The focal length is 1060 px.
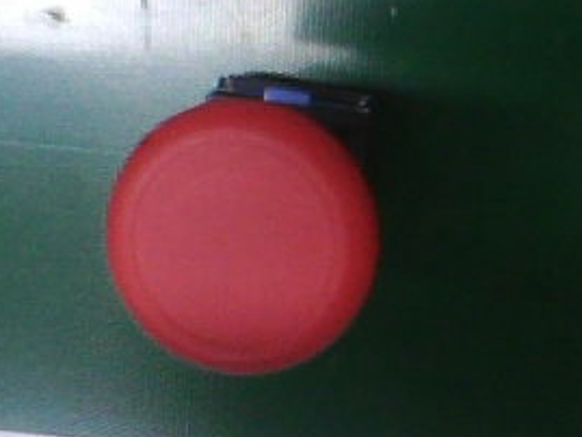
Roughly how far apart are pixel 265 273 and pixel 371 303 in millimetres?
82

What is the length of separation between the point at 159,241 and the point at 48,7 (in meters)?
0.09

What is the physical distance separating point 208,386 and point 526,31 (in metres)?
0.10

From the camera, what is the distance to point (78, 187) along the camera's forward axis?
0.22 meters

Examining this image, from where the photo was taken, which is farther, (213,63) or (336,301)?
(213,63)

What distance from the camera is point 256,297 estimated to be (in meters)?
0.14

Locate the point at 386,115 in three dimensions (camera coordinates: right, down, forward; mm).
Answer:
(19, -21, 215)

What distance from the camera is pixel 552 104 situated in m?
0.21

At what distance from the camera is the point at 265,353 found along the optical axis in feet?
0.48

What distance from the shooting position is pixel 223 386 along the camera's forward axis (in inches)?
8.96

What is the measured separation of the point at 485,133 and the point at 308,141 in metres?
0.08

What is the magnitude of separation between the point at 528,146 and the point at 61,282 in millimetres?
101

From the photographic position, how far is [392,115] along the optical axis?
21.5 cm

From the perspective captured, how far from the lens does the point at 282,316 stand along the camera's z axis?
0.471 feet

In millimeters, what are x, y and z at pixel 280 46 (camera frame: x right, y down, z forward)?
(-2, -35, 214)

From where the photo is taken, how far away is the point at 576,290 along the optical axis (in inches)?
8.55

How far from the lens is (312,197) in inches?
5.58

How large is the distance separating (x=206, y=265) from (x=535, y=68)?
9.6 centimetres

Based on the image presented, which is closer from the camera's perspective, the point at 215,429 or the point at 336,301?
the point at 336,301

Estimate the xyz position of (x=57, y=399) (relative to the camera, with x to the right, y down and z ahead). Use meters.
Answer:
(-0.051, 0.039, 0.231)

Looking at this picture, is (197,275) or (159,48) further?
(159,48)
